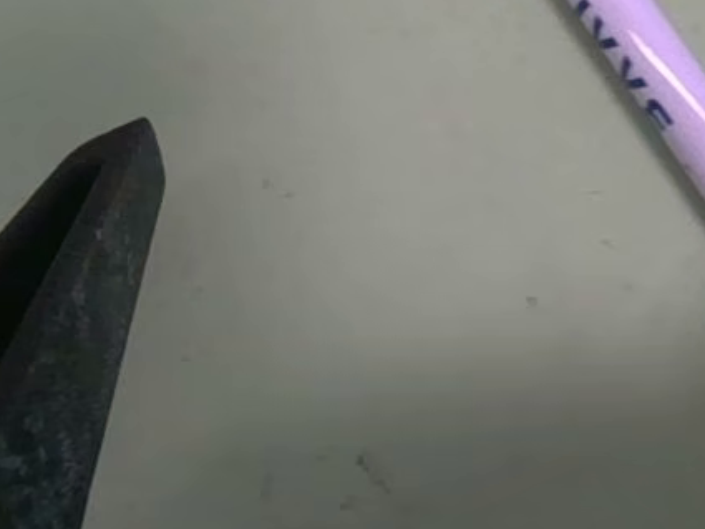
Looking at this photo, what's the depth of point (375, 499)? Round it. ~14 centimetres
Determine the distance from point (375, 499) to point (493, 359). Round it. ~2 centimetres
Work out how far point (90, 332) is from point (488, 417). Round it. ~6 centimetres
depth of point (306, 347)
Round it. ~14 centimetres
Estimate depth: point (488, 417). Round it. ~14 centimetres
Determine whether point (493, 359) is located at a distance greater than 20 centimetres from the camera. no
